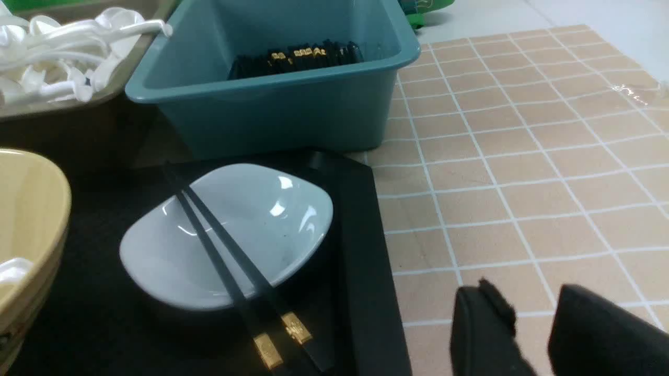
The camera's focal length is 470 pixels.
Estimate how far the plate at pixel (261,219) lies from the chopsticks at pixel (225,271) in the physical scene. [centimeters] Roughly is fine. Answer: I get 6 cm.
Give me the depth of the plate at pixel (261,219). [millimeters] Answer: Roughly 310 mm.
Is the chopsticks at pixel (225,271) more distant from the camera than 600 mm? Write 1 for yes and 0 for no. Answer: 0
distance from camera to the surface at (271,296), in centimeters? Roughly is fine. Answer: The camera is 24 cm from the surface at (271,296).
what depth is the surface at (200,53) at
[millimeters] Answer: That's 473 mm.
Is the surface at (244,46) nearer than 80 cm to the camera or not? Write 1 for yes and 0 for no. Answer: 1
